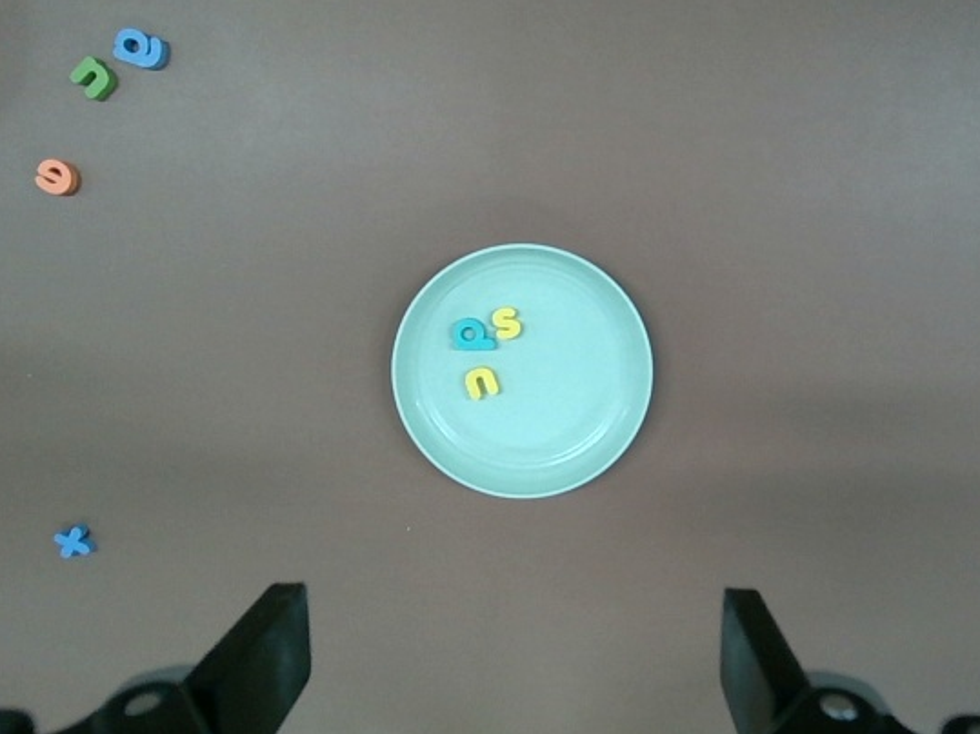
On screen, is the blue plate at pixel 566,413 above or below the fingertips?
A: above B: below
A
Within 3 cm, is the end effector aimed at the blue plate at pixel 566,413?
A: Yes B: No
B
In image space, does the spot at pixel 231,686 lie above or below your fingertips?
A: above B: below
B
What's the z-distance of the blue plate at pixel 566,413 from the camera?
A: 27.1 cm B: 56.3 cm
B
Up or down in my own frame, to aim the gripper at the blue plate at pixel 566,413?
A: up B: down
B
